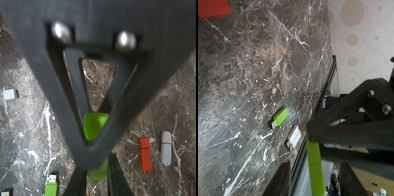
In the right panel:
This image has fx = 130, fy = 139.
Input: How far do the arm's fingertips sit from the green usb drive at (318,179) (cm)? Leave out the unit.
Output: 1.8
